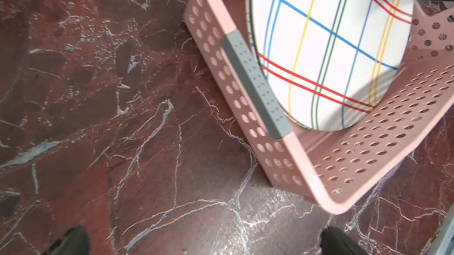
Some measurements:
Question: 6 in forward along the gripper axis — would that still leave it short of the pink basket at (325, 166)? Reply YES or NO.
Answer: NO

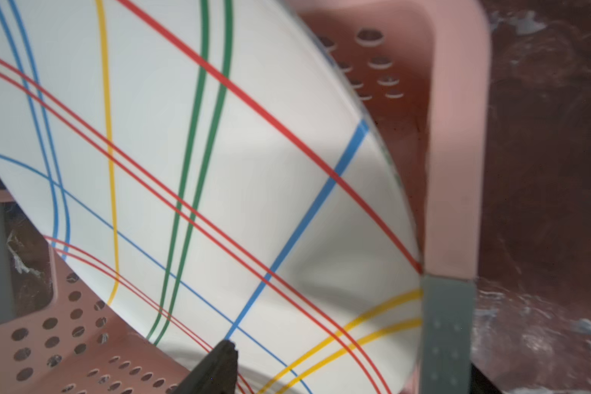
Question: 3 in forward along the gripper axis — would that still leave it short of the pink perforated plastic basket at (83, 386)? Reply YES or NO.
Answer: NO

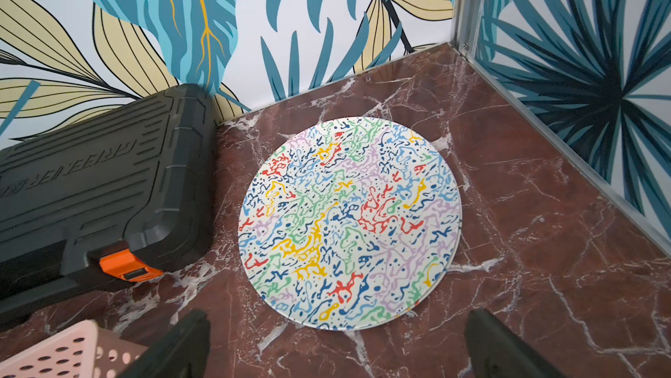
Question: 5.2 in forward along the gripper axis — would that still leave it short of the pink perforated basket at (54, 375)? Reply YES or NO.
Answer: NO

